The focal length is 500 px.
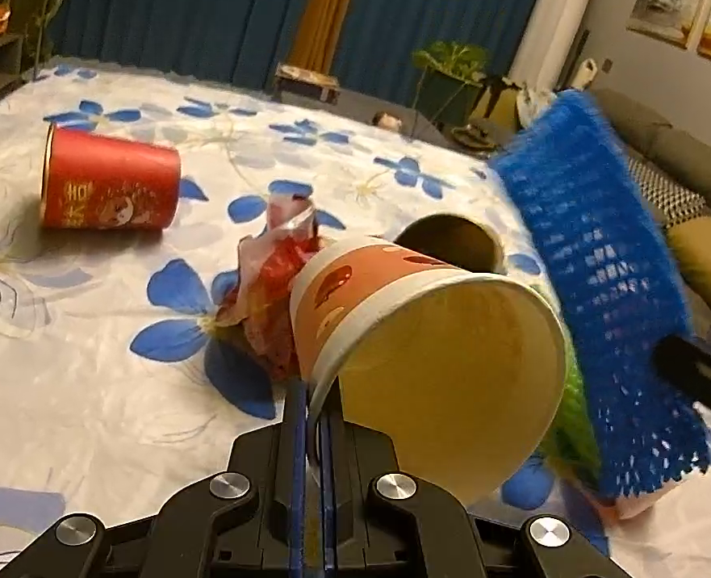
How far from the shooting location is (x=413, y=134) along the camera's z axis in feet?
4.62

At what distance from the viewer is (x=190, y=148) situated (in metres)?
0.42

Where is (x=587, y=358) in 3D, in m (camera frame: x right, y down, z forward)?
(0.104, 0.031, 0.201)

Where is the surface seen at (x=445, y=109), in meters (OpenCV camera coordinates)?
(0.279, -0.535, 1.396)

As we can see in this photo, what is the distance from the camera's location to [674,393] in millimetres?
166

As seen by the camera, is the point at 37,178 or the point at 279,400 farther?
the point at 37,178

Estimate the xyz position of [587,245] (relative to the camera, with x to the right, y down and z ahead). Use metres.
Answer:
(0.098, -0.018, 0.190)

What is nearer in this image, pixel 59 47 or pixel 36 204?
pixel 36 204

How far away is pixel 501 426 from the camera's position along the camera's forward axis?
0.450 ft

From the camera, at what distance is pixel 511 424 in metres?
0.14

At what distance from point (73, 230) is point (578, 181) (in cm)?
27.7

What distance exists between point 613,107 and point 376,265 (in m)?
3.09

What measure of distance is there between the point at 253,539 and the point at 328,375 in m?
0.04

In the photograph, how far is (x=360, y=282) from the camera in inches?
4.86

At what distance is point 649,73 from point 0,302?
131.33 inches

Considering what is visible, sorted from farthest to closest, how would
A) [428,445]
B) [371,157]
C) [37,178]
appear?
[371,157] > [37,178] > [428,445]

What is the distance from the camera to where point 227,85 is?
3.01 meters

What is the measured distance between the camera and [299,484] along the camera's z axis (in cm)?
8.1

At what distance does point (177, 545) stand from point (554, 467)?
0.777 ft

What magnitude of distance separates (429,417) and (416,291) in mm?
63

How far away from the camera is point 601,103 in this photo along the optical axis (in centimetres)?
266.4

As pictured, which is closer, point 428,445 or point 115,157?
point 428,445

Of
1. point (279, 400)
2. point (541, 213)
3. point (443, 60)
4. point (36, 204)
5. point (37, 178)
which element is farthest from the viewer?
point (443, 60)
